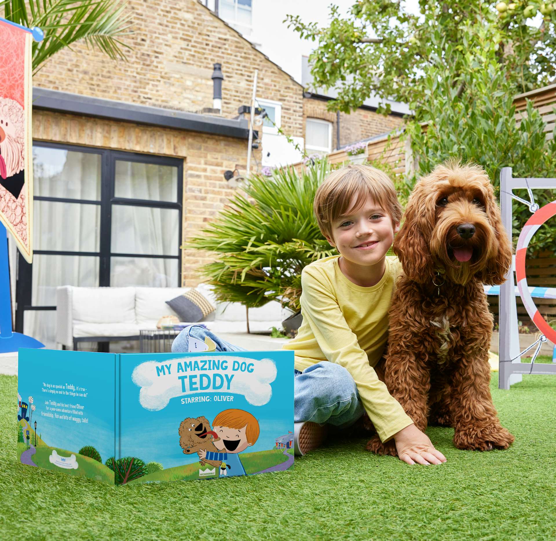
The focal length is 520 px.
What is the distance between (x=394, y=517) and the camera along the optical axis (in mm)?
1118

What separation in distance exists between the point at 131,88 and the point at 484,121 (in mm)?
6722

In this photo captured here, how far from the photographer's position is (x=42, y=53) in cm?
395

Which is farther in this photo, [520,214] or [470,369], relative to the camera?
[520,214]

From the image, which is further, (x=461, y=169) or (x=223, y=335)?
(x=223, y=335)

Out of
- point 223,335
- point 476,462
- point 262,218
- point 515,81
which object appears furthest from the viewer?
point 515,81

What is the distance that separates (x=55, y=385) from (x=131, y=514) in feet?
1.54

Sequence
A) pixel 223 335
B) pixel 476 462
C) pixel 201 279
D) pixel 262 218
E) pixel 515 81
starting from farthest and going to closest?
pixel 201 279 → pixel 515 81 → pixel 223 335 → pixel 262 218 → pixel 476 462

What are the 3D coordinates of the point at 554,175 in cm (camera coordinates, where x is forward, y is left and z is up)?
(492, -262, 90)

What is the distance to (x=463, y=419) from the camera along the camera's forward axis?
5.78 feet

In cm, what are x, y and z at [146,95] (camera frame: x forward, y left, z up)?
(958, 241, 322)

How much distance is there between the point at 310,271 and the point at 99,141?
22.9ft

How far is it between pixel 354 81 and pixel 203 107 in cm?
302

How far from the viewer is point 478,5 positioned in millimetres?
6281

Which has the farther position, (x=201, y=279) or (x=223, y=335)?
(x=201, y=279)

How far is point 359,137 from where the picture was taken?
1515 centimetres

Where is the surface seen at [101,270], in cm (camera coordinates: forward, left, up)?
(814, 276, -1)

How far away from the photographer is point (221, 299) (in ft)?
14.1

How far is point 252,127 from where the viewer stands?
8.95 meters

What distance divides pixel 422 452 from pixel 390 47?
7894 mm

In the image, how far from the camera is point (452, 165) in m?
1.74

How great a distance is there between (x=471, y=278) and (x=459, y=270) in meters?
0.09

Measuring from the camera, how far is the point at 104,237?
321 inches
